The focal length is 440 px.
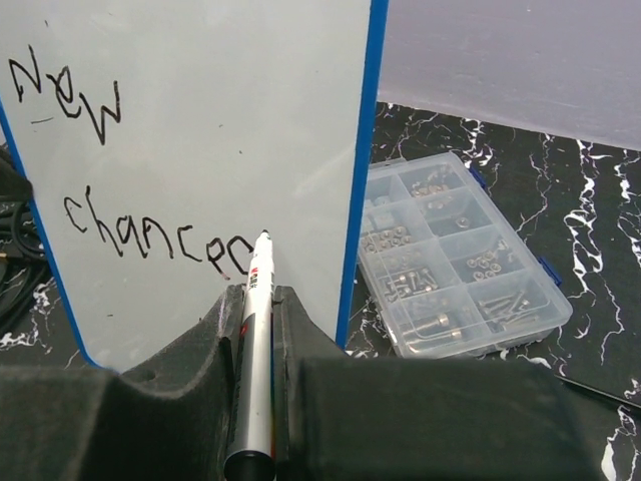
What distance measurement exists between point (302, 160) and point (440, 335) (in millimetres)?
208

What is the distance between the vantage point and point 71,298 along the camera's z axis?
11.71 inches

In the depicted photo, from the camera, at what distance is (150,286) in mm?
267

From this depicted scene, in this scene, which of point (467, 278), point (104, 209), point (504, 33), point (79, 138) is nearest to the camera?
point (79, 138)

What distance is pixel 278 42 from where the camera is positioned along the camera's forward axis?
0.567 ft

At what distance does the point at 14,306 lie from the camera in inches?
15.68

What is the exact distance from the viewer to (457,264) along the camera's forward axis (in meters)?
0.383

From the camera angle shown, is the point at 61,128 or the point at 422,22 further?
the point at 422,22

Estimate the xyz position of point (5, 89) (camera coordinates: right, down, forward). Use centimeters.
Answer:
(-17.0, -8.2, 22.0)

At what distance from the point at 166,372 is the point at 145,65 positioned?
0.547ft

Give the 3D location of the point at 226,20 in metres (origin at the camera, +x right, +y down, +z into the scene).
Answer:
(-0.038, -0.089, 0.174)

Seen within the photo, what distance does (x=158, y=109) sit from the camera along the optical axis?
0.202 metres

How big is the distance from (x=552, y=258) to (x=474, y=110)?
0.751 feet

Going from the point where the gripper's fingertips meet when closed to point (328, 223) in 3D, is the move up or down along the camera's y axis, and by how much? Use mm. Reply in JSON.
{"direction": "up", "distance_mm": 27}

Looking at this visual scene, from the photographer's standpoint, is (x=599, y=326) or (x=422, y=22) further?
(x=422, y=22)

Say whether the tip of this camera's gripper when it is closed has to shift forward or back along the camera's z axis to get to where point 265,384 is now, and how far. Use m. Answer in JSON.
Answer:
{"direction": "back", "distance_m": 0.052}

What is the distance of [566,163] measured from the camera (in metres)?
0.506

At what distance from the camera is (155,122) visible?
0.676ft

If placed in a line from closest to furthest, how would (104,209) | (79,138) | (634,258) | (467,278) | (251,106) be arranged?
1. (251,106)
2. (79,138)
3. (104,209)
4. (467,278)
5. (634,258)

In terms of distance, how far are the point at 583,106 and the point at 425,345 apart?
1.179 feet

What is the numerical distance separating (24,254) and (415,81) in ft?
1.656

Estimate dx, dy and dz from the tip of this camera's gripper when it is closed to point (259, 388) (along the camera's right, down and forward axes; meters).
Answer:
(0.008, 0.013, -0.054)

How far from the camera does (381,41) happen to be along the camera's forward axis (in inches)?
6.48

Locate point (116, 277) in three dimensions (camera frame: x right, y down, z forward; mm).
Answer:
(-133, 24, 272)

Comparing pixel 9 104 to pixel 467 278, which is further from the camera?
pixel 467 278

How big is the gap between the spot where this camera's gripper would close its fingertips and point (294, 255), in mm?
77

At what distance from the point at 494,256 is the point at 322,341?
0.323 metres
